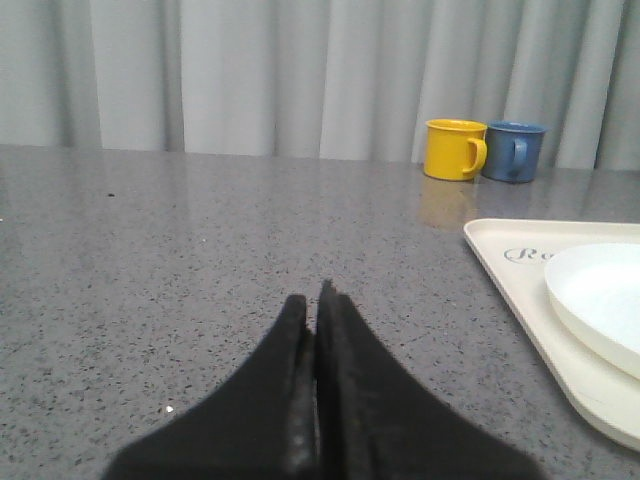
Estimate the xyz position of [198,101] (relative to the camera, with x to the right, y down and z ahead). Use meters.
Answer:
(-0.171, -0.163, 0.690)

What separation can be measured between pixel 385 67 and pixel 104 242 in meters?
0.447

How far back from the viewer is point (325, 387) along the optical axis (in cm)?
9.5

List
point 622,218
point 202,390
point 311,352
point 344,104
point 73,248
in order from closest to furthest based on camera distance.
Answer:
point 311,352 → point 202,390 → point 73,248 → point 622,218 → point 344,104

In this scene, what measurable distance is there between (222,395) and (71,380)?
0.687 feet

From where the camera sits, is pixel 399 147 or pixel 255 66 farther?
pixel 399 147

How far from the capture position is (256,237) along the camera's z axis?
1.397 feet

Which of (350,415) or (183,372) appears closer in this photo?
(350,415)

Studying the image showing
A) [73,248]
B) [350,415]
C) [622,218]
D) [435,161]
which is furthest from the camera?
[435,161]

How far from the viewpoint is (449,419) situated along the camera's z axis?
0.067m

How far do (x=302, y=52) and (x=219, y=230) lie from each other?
1.121ft

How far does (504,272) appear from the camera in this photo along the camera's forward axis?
14.61 inches

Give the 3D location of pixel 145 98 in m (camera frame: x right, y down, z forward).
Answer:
(-0.245, -0.167, 0.689)

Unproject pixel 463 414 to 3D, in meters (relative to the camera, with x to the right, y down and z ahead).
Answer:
(0.067, 0.092, 0.231)

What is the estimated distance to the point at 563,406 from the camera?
0.783 ft

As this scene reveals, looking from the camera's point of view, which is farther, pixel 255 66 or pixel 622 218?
pixel 255 66

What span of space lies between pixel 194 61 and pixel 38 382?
52.0 cm

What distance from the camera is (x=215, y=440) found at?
0.060 m

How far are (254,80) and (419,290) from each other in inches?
17.38

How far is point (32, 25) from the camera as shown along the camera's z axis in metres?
0.650

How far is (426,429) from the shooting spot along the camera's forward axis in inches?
2.53

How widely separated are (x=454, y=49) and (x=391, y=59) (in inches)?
3.30

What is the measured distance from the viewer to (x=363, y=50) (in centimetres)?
66.3
